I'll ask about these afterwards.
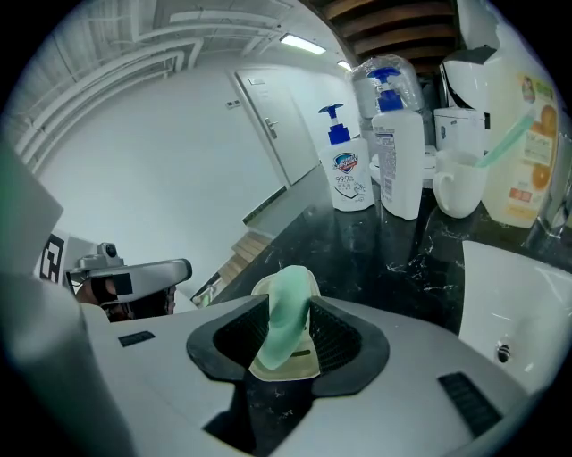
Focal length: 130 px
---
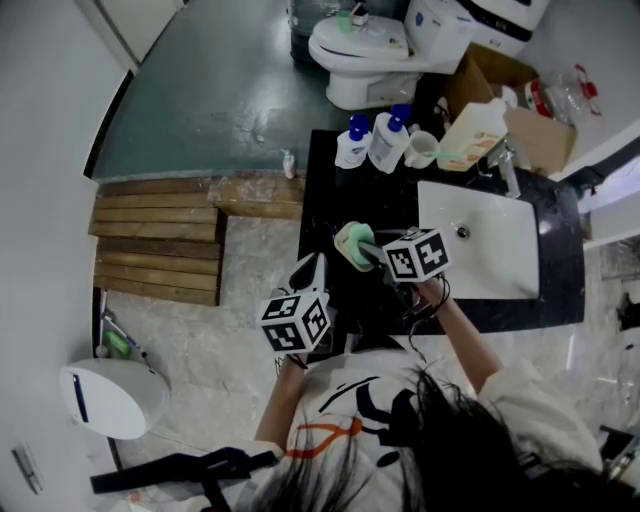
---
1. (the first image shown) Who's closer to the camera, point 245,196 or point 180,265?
point 180,265
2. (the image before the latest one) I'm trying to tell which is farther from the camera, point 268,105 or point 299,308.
point 268,105
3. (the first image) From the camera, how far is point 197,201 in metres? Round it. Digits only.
1.4
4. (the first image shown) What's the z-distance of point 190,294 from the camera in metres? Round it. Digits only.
1.5
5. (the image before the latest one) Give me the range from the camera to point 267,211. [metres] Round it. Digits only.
1.9
